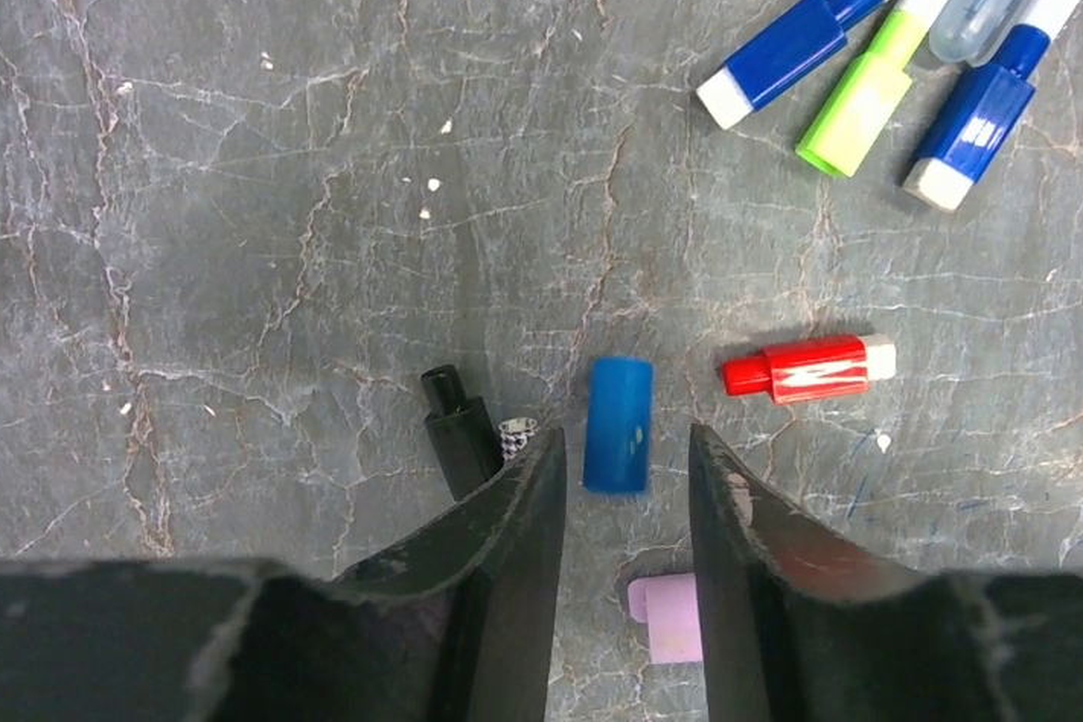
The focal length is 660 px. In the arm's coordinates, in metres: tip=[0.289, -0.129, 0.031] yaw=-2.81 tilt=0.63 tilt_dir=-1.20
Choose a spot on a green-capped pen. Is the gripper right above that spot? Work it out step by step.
Green-capped pen: at (873, 86)
Where the gripper would land: (627, 423)
Error right in the picture ≈ 0.053 m
Error up in the picture ≈ 0.076 m
Picture right, in the arm's axes = (cos(yaw), sin(yaw)) = (cos(-2.81), sin(-2.81)) = (-0.946, -0.326)
Picture up, in the arm's axes = (-sin(yaw), cos(yaw)) = (0.326, -0.946)
Move = error right * picture right + error up * picture up = 0.053 * (-0.946, -0.326) + 0.076 * (0.326, -0.946) = (-0.025, -0.089) m
Goal = tip + move = (0.289, -0.129) + (-0.025, -0.089) = (0.264, -0.218) m
Length of the move = sqrt((-0.025)^2 + (-0.089)^2) = 0.092 m
Lined up (within 0.02 m)? 0.092 >= 0.02, so no
